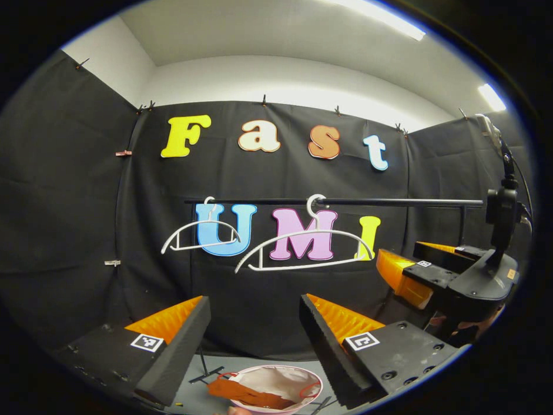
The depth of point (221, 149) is 0.988 m.
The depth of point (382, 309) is 0.952 m.
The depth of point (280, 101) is 1.099 m.
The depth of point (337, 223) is 0.997 m.
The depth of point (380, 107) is 1.173 m.
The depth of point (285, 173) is 1.027 m.
